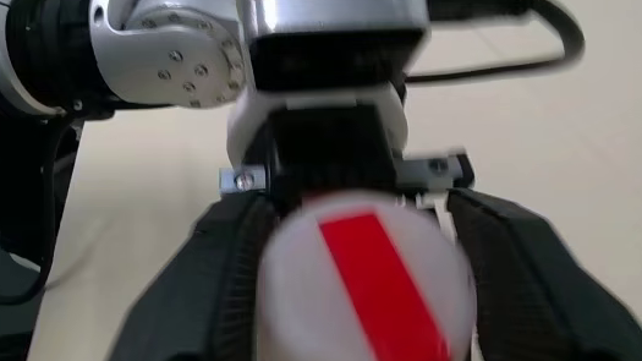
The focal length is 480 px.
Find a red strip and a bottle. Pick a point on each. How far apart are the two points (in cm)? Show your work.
Red strip: at (410, 348), depth ≈ 7.2 cm
Bottle: at (367, 307), depth ≈ 7.6 cm
Gap in the image plane ≈ 0.8 cm
Depth gap = 7.6 − 7.2 = 0.4 cm
Straight-line distance = √(gap in the image plane² + depth gap²) = √(0.8² + 0.4²) = 0.9 cm
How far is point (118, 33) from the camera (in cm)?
20.3
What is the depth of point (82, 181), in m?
0.354
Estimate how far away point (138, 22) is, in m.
0.202
